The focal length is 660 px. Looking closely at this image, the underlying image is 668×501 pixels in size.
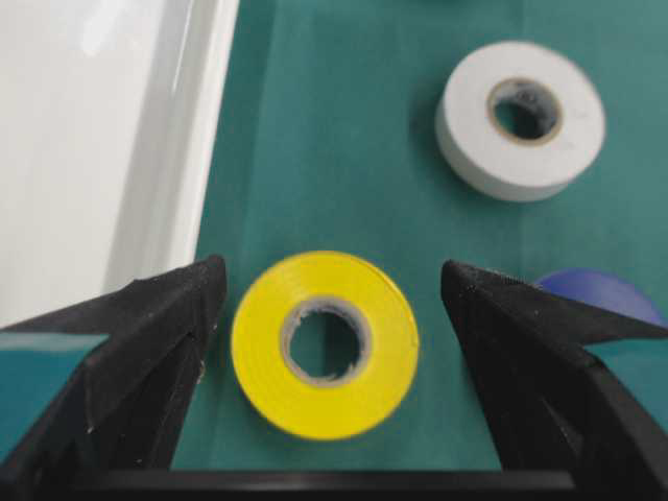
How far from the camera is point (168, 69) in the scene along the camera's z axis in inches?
12.28

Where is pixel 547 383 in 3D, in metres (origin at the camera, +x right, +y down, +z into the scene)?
(0.037, 0.023, 0.110)

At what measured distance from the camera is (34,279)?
27.3cm

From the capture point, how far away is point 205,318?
148 millimetres

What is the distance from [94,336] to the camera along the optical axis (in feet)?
0.343

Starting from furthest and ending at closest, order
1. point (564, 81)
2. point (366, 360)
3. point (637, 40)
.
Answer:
point (637, 40)
point (564, 81)
point (366, 360)

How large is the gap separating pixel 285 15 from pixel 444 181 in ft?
0.378

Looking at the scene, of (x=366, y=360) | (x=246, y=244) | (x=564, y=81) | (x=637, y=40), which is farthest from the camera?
(x=637, y=40)

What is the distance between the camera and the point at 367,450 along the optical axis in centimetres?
26.5

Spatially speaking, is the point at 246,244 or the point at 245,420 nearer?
the point at 245,420

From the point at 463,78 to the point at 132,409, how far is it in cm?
23.2

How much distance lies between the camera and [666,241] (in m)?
0.308

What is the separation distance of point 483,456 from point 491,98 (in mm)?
158

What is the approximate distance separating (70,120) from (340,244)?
0.439 feet

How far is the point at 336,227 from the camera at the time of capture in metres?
0.296

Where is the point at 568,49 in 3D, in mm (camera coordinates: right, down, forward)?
(127, -101, 341)

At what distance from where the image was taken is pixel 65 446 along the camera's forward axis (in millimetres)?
90

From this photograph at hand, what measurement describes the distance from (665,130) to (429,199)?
129mm

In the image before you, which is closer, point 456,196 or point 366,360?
point 366,360

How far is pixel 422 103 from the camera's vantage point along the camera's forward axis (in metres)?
0.322

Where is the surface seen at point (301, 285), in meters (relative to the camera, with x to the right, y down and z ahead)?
(-0.009, 0.016, 0.267)

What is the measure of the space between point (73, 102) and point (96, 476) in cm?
24.2
